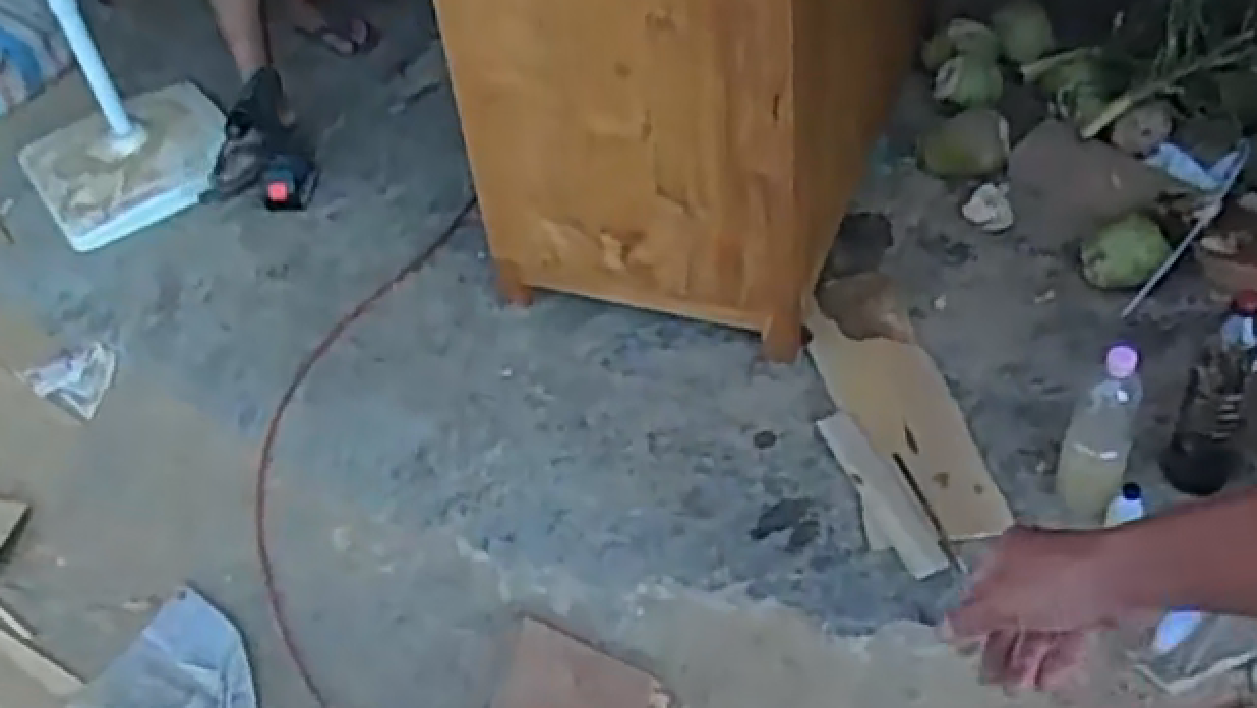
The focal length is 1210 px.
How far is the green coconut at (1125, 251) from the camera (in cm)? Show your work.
Endpoints: (1083, 277), (1163, 232)
Real size ≈ 13.9 cm
Size in pixels = √((1163 − 1083)² + (277 − 232)²) = 92 px
Distance = focal length × real size ÷ size in pixels = 1210 × 13.9 ÷ 92 = 182.8 cm
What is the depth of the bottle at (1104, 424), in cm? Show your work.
Endpoints: (1122, 344), (1077, 521)
Real size ≈ 22.8 cm
Size in pixels = √((1122 − 1077)² + (521 − 344)²) = 183 px
Distance = focal length × real size ÷ size in pixels = 1210 × 22.8 ÷ 183 = 150.8 cm
